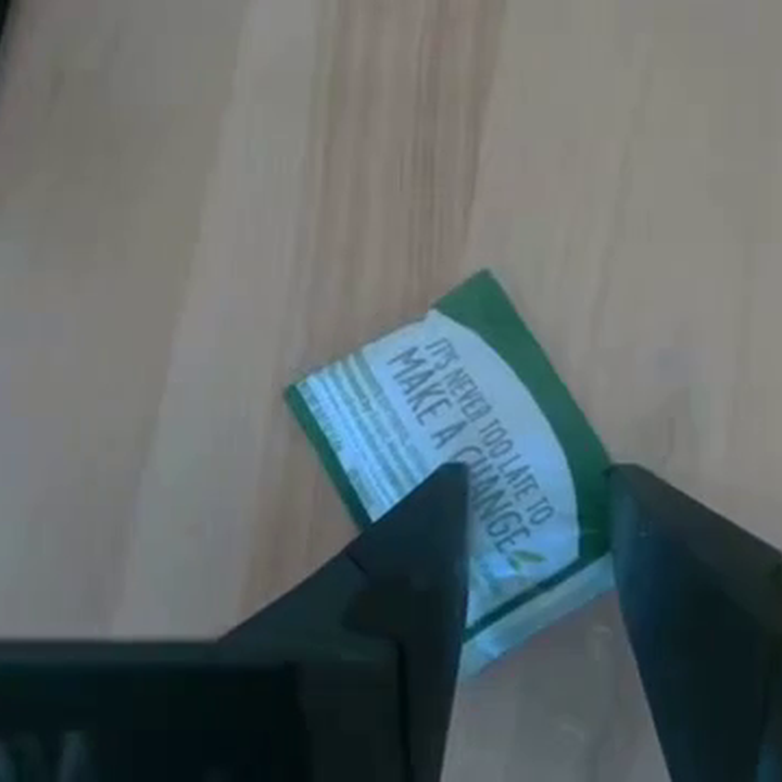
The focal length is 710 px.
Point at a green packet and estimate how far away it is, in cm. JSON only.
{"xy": [444, 394], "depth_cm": 10.2}
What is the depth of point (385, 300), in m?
0.107
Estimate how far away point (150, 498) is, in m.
0.106
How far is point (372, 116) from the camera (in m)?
0.111
